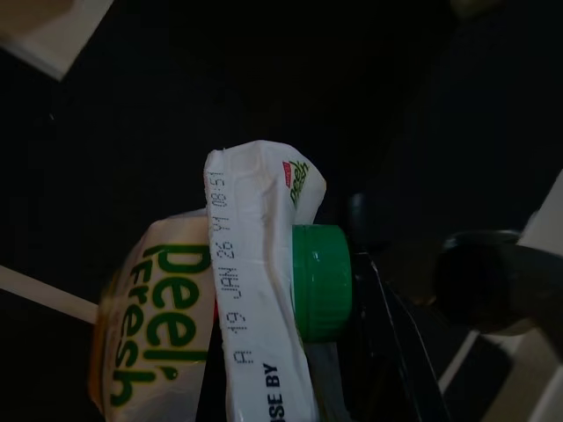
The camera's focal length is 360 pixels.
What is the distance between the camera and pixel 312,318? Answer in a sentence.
The distance from the camera to pixel 312,318 comes out to 74 millimeters.
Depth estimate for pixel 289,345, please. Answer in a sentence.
From where the picture was taken, pixel 289,345 is about 66 millimeters away.
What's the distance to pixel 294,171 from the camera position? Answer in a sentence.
The distance between the lens and pixel 294,171 is 97 millimeters.
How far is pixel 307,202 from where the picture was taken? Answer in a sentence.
The camera depth at pixel 307,202 is 103 millimeters.
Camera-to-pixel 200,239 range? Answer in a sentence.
Measured from the camera, pixel 200,239 is 91 millimeters away.
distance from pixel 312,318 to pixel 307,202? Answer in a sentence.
The vector from pixel 312,318 to pixel 307,202 has a length of 38 millimeters.
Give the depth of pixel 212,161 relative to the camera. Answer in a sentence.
The camera is separated from pixel 212,161 by 88 millimeters.
